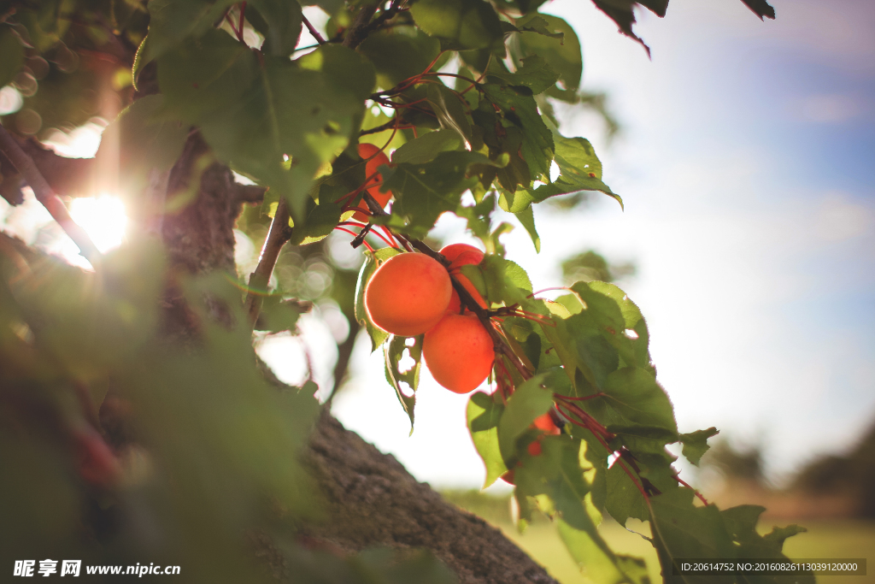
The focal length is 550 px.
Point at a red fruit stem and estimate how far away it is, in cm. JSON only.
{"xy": [368, 231], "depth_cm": 28.2}
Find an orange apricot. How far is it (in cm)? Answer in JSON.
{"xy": [408, 294], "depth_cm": 25.0}
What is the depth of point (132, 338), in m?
0.146
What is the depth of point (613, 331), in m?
0.256
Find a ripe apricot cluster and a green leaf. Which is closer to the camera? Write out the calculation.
Ripe apricot cluster: at (433, 315), depth: about 25.9 cm
Green leaf: at (267, 108), depth: about 19.9 cm
Comparison: 19.9 < 25.9
Closer to the camera: green leaf
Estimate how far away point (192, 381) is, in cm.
13.4
